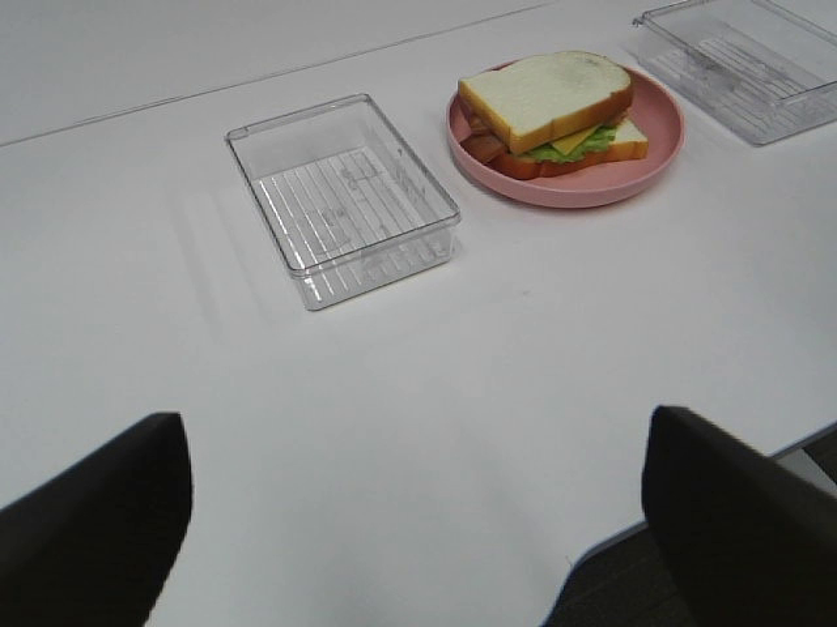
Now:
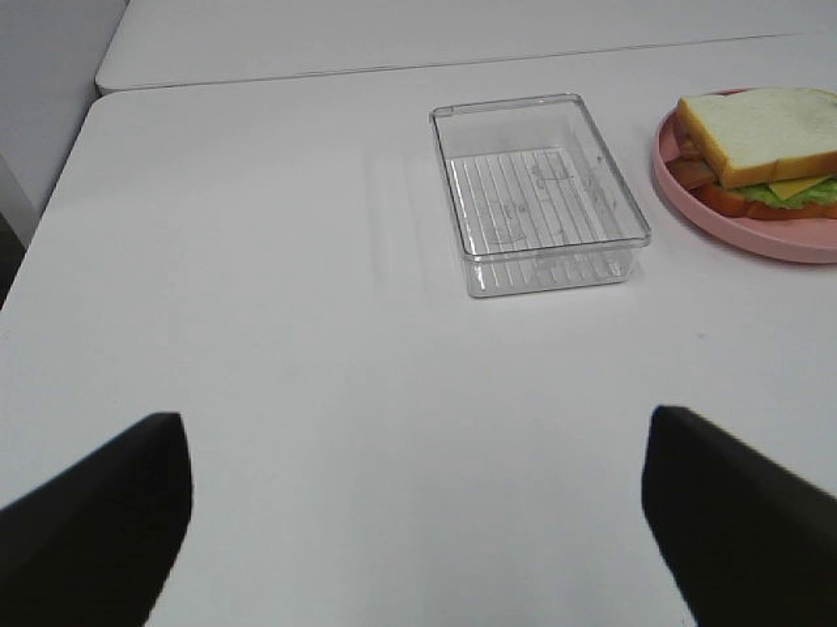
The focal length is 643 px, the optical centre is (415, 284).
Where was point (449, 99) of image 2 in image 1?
[242, 121]
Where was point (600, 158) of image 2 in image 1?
[401, 150]
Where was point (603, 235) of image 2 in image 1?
[421, 221]
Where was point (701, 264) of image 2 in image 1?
[512, 228]
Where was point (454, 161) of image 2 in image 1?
[262, 180]
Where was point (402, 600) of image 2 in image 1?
out of view
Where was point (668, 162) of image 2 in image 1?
[463, 141]
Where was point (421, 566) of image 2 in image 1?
[317, 592]
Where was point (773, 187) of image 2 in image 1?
[555, 145]
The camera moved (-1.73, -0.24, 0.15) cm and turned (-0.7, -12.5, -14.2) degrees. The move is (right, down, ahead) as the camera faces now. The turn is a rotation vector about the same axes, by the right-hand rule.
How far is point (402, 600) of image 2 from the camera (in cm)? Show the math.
In image 1: out of view, so can't triangulate
Depth by eye ~ 34.2 cm
